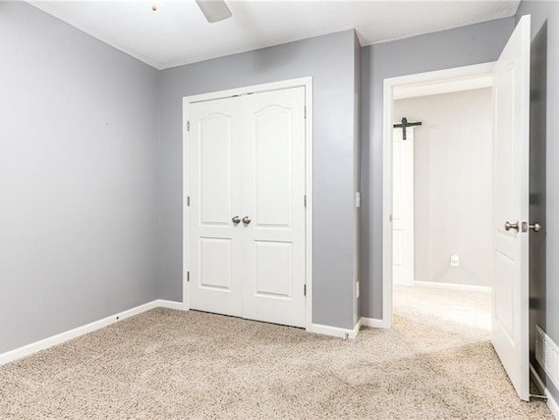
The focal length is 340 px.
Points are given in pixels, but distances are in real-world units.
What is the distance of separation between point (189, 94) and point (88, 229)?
60.4 inches

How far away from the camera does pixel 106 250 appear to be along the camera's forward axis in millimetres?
2882

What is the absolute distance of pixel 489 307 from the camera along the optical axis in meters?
3.36

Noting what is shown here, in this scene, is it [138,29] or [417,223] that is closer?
[138,29]

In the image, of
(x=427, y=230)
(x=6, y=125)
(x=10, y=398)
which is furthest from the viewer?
(x=427, y=230)

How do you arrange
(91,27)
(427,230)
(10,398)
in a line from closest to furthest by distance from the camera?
1. (10,398)
2. (91,27)
3. (427,230)

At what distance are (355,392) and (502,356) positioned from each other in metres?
1.02

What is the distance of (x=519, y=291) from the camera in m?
1.73

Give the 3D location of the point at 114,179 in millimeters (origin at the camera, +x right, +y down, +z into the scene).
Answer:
(-1446, -267, 2950)

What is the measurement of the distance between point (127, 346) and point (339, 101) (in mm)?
2422

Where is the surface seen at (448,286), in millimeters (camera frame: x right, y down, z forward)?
(2083, 944, 4122)

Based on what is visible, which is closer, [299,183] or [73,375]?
[73,375]

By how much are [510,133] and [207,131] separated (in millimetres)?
2381

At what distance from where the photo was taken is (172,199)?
11.1 feet

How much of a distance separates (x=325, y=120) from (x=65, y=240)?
2201 mm

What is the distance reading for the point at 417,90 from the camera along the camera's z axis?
407cm

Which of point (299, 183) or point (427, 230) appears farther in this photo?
point (427, 230)

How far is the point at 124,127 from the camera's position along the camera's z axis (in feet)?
9.99

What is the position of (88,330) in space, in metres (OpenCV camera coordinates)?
(-1.53, 0.97, 2.71)

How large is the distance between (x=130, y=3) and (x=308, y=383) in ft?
8.84

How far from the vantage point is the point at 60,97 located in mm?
2500

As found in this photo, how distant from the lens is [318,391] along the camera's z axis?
72.3 inches

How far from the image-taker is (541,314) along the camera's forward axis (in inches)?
72.4
